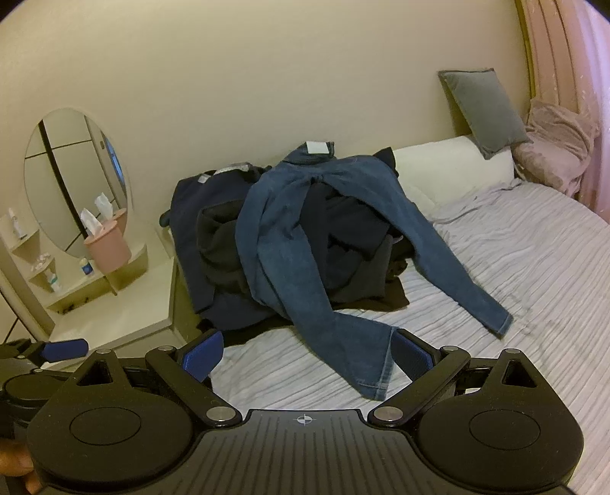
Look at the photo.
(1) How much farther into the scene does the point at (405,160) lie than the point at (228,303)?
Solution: 9.5 inches
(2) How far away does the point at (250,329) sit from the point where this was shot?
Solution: 26.7 inches
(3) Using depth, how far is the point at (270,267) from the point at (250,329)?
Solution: 7.4 inches
